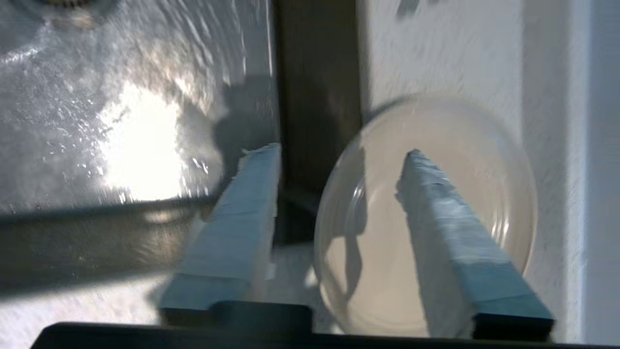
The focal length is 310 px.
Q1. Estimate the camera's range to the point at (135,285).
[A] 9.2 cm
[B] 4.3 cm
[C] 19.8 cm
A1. C

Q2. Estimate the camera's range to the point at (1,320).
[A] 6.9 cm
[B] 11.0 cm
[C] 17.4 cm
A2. C

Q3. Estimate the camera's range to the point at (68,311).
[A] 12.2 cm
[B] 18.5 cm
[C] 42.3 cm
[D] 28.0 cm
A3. B

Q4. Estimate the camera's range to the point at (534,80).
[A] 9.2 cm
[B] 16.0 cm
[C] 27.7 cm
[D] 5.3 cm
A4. C

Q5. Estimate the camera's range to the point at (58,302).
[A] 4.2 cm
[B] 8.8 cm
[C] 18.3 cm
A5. C

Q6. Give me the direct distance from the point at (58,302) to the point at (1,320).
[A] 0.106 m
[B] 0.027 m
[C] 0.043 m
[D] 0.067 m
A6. B

